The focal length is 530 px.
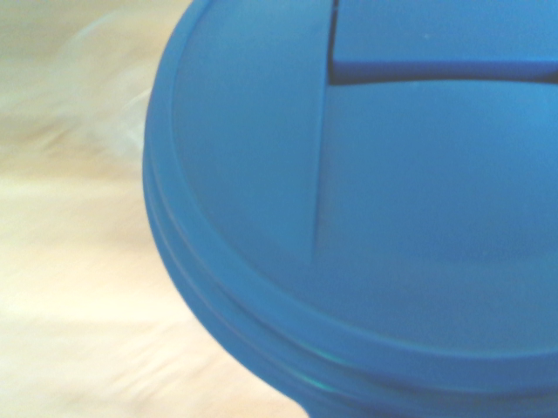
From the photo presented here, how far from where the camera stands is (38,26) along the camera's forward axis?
0.418 m

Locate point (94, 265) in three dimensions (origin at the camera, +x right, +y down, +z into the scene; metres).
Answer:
(-0.131, 0.043, 0.374)

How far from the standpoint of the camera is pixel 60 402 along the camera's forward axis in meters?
0.351

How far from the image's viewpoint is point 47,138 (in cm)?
39.5

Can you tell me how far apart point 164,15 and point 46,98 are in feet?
0.370

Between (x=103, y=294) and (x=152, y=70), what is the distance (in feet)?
0.574

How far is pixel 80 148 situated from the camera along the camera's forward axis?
1.294ft

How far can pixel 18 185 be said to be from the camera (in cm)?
38.5

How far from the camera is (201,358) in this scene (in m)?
0.362

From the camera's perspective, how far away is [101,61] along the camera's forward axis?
413 millimetres

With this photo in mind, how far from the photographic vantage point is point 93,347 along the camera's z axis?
0.361m

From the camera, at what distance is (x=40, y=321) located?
363 mm

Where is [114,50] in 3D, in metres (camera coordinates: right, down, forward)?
(-0.129, -0.120, 0.416)

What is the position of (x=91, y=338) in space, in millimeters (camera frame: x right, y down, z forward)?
(-128, 91, 362)

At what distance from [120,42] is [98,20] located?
26mm

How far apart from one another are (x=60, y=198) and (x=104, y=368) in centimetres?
12.4

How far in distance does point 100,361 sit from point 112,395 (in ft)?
0.078

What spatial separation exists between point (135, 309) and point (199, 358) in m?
0.056
